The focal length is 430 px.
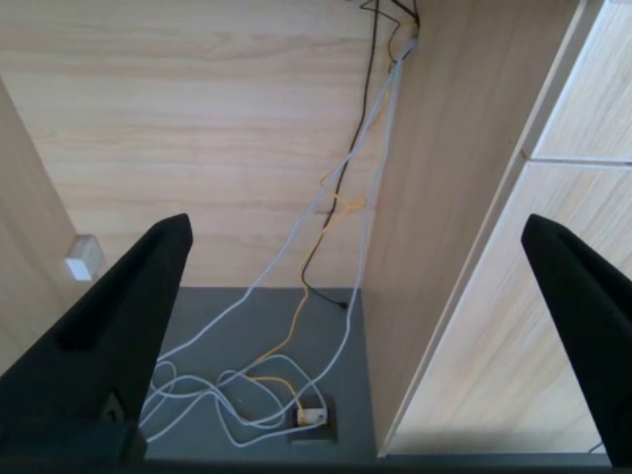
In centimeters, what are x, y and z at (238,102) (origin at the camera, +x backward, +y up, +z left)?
(-86.6, 25.8, 14.6)

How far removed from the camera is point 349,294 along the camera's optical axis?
122.4cm

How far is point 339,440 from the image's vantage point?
3.250 feet

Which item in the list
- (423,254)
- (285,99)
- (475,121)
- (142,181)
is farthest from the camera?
(142,181)

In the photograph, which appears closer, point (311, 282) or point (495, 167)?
point (495, 167)

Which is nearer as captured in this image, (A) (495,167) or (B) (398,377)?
(A) (495,167)

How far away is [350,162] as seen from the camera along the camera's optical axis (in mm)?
951

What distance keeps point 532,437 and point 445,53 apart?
2.248 feet

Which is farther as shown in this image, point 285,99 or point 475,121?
point 285,99

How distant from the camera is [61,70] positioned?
83.1cm

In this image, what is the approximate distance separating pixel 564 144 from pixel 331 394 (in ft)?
2.827

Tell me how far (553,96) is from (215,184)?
78.9 cm

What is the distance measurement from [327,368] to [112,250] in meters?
0.632

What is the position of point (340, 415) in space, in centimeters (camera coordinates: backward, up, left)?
(-102.4, -42.0, -5.9)

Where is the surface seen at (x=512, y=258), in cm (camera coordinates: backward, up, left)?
(-43.9, -2.3, -19.9)

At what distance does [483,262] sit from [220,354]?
82.7cm

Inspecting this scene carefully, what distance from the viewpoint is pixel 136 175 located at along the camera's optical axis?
0.994m

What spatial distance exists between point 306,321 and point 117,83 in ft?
2.298

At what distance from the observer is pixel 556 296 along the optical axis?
0.106 meters

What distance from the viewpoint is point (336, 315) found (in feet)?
3.888

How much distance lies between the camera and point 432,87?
2.097ft

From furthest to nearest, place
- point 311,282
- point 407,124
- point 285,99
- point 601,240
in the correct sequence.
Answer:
1. point 311,282
2. point 285,99
3. point 407,124
4. point 601,240

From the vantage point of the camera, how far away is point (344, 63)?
2.660 ft
